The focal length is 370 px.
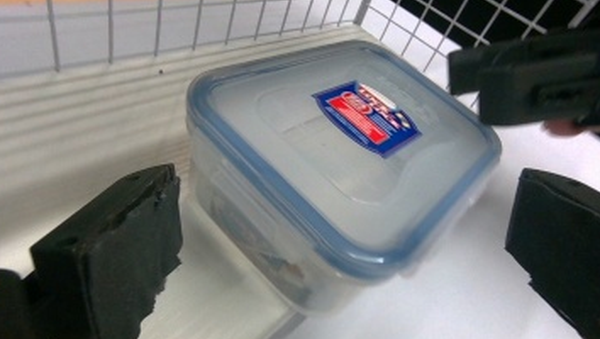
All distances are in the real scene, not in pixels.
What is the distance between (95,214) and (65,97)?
12.6 centimetres

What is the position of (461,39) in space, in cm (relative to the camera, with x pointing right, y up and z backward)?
(23.9, 19.2, -53.6)

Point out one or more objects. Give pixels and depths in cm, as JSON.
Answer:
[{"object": "box", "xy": [333, 163], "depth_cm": 12.3}]

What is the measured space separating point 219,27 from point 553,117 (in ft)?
0.751

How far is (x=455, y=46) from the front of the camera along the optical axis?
1.364ft

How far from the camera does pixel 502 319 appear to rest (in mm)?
183

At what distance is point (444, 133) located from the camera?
0.156 meters

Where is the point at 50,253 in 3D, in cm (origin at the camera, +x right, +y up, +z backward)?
(-3.9, -1.3, -5.8)

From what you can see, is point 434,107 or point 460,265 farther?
point 460,265

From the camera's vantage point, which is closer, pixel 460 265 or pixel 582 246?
pixel 582 246

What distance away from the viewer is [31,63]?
178mm

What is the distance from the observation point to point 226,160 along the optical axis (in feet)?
0.389

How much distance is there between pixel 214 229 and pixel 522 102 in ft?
0.427

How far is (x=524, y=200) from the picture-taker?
3.40 inches

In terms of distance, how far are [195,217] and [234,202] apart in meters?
0.028

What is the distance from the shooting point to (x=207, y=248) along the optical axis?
14.1cm

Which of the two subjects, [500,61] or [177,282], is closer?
[177,282]

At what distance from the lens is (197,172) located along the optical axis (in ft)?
0.457
